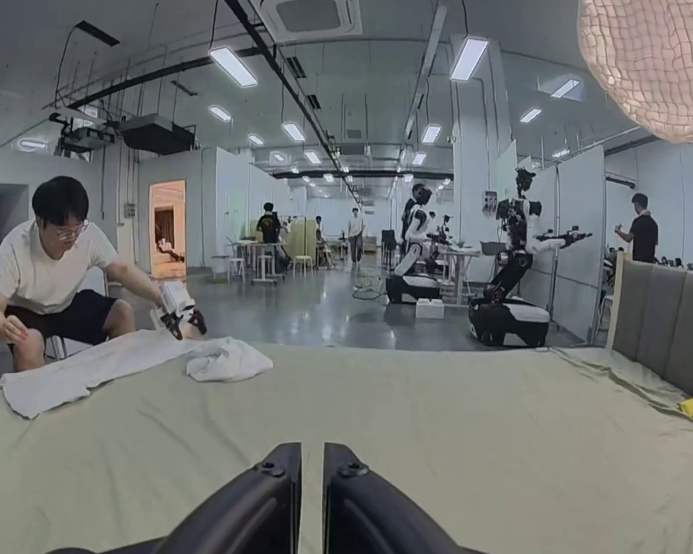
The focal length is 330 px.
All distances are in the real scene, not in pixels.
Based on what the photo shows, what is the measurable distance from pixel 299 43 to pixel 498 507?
23.536 feet

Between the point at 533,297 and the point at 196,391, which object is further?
the point at 533,297

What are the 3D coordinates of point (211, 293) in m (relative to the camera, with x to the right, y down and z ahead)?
(-2.058, 0.235, 4.740)

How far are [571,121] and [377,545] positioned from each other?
8.605 m

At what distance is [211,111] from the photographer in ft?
21.526

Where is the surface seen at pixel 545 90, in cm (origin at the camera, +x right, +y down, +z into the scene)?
(420.2, -396.6, 545.8)

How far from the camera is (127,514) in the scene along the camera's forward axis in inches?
11.88

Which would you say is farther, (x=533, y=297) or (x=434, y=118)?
(x=434, y=118)

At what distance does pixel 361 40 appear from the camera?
5.387 m

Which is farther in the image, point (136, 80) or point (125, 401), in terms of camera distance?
point (136, 80)

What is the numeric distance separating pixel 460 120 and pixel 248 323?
522.3 centimetres

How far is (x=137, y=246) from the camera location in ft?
21.480

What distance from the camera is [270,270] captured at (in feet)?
20.357

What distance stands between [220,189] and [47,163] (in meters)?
3.858

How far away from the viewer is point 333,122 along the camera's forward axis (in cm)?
747.7

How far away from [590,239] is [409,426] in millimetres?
2843

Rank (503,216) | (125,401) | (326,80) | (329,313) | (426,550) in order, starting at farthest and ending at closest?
(326,80) > (329,313) > (503,216) > (125,401) > (426,550)

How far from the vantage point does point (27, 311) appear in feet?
3.093

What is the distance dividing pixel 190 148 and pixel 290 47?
121.70 inches

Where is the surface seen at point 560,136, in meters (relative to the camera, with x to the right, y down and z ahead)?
(4.827, -3.230, 6.082)

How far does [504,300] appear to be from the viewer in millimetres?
2715

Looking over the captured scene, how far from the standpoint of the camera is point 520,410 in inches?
25.63

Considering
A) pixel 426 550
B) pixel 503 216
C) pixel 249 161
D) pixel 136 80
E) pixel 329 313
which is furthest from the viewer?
pixel 249 161
